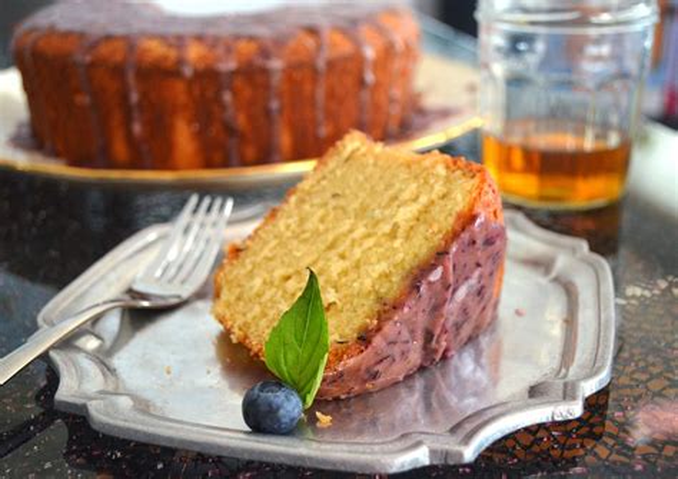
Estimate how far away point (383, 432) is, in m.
0.39
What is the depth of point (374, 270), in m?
0.41
